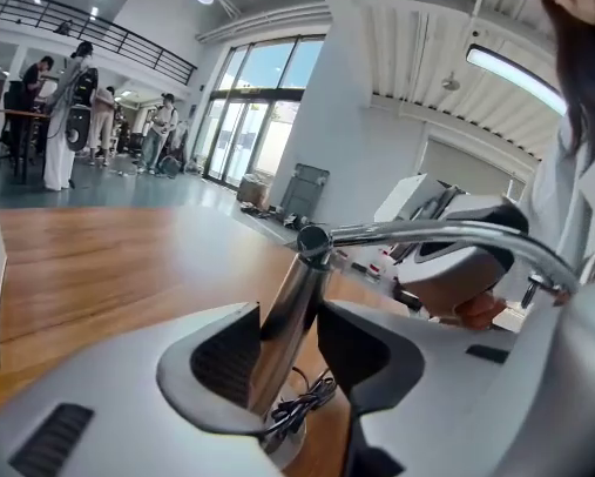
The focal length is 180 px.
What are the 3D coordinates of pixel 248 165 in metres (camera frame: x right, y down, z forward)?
(-1.193, -1.768, 3.946)

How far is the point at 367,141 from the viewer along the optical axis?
8.456 ft

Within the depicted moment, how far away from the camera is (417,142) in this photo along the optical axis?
230.0 centimetres

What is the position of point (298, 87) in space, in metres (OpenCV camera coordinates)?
(0.067, -3.362, 3.137)

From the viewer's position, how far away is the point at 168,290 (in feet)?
1.013

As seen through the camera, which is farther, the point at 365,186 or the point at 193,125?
the point at 193,125

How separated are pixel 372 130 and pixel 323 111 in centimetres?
98.6

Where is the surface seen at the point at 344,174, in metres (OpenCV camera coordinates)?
(0.804, -1.068, 2.821)

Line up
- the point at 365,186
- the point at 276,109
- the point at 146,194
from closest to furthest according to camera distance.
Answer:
1. the point at 146,194
2. the point at 365,186
3. the point at 276,109

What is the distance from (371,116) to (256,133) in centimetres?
268.9

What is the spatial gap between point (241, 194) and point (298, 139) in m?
1.610

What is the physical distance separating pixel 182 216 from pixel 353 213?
2.674 meters

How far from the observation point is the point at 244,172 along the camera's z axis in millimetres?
4050

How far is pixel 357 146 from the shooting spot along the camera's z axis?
265.9 cm

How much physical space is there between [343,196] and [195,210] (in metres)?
2.566

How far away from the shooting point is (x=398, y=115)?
7.354 feet

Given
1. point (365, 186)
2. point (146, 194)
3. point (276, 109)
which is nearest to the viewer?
point (146, 194)

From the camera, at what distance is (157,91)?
3335 millimetres

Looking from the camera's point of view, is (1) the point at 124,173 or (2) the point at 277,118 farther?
(2) the point at 277,118

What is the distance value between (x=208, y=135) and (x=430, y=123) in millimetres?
5429

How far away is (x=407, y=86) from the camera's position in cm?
173.1

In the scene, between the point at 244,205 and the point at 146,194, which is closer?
the point at 146,194

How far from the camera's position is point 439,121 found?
198.2cm
